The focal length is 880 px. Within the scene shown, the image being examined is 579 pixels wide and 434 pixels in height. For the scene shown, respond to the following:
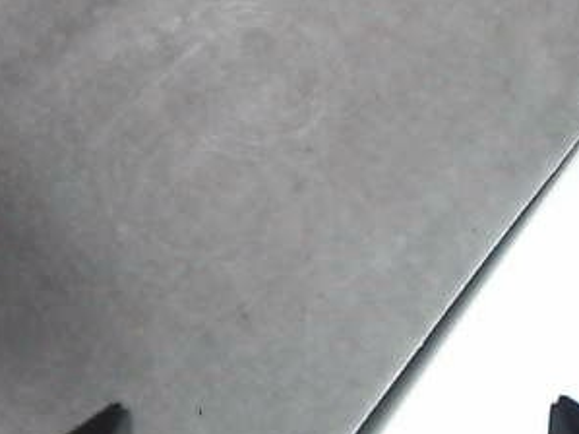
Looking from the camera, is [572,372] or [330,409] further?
[572,372]

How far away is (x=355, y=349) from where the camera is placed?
33.5cm

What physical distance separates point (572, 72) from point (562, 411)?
1.090 ft

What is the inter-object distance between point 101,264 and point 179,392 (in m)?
0.052

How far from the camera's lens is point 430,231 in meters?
0.361

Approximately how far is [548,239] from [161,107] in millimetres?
178

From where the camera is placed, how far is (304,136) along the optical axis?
35.1cm

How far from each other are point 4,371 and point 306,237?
118 millimetres

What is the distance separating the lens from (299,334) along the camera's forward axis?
328 millimetres

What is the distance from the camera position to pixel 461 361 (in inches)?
13.80

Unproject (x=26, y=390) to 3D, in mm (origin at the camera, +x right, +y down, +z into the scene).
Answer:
(-84, 56, 289)

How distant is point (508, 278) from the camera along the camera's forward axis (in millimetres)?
370

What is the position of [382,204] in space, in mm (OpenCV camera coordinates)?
(38, -5, 357)

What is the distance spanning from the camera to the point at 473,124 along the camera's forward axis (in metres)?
0.384

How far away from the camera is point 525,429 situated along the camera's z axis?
0.352 meters

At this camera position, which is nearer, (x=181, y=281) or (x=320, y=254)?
(x=181, y=281)

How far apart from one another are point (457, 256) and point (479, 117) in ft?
0.221

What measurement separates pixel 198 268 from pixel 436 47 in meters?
0.152

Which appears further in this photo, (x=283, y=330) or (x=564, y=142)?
(x=564, y=142)

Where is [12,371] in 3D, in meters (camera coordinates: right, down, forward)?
(-0.088, 0.049, 0.289)

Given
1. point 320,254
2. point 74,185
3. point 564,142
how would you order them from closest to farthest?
1. point 74,185
2. point 320,254
3. point 564,142

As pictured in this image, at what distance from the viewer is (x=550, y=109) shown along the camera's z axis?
403 millimetres

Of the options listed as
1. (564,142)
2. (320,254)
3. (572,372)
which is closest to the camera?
(320,254)
